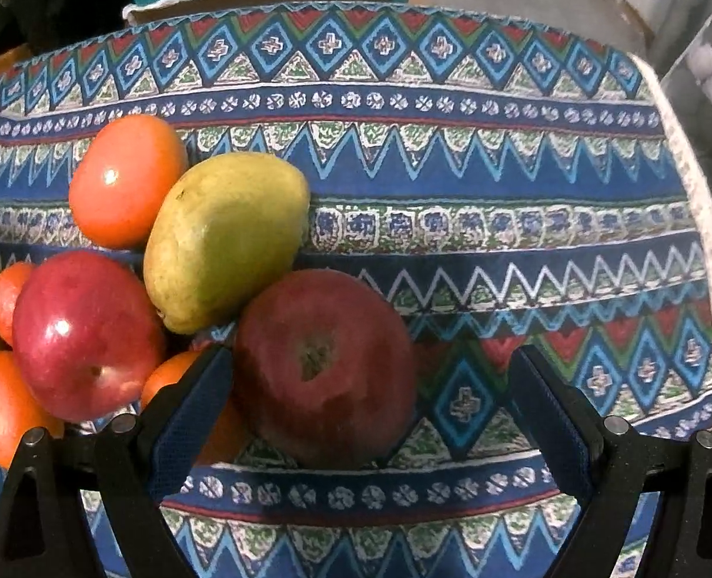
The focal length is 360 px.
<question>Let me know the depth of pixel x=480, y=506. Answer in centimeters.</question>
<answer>13.9 centimeters or so.</answer>
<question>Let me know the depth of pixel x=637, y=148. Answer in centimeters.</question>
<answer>17.3 centimeters or so.</answer>
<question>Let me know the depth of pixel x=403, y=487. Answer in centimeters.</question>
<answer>14.4 centimeters or so.</answer>
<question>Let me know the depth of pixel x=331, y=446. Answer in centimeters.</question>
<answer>10.8 centimeters or so.</answer>
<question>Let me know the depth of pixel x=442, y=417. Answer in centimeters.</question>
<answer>15.4 centimeters or so.</answer>
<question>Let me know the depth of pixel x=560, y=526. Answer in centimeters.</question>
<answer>13.1 centimeters or so.</answer>
